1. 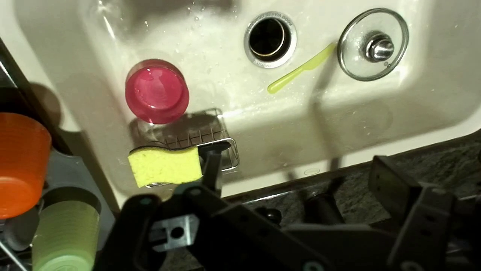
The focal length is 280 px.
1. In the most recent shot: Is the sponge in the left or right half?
Left
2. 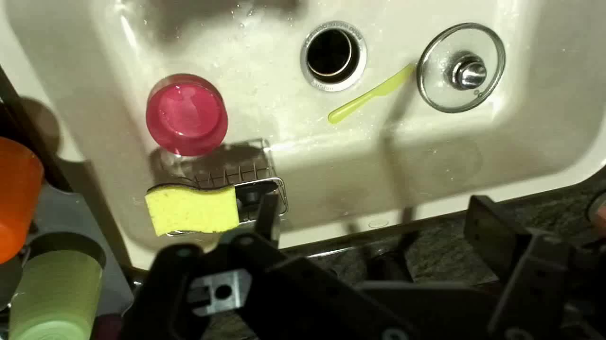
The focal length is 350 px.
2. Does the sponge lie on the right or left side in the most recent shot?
Left
